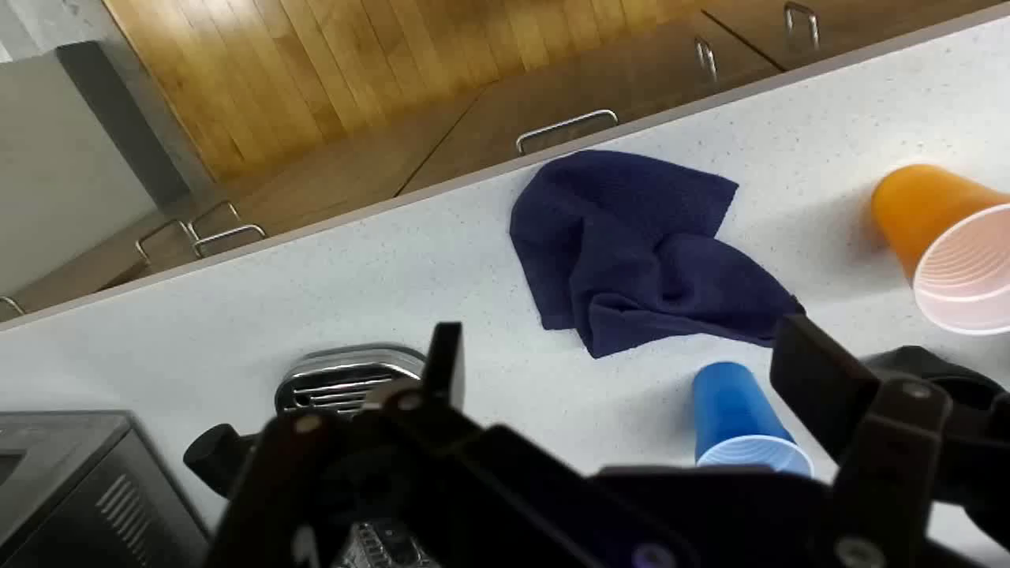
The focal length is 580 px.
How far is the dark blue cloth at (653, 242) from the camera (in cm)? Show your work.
Real span: about 14.9 cm
Opposite edges: (648, 158), (660, 338)
Span in pixels = sqrt((660 - 648)^2 + (338 - 158)^2) = 180 px
Depth = focal length * real span / span in pixels = 580 * 14.9 / 180 = 48.0 cm
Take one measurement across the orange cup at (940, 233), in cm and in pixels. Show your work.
Real span: about 11.3 cm
Opposite edges: (940, 168), (940, 326)
Span in pixels = 326 - 168 = 158 px
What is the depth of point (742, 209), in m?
0.476
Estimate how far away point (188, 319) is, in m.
0.634
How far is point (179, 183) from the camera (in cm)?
128.2
